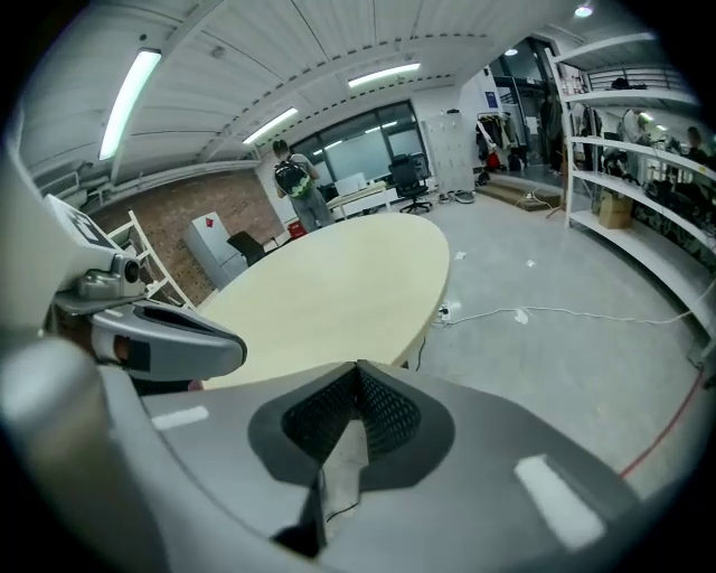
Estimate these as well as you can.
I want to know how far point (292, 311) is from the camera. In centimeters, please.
35.8 centimeters

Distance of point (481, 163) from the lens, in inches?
130.2 inches

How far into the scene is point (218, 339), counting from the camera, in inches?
4.0 inches

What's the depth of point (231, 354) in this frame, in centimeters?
10.3 centimeters

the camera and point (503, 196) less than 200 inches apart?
yes

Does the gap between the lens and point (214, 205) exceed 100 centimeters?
yes

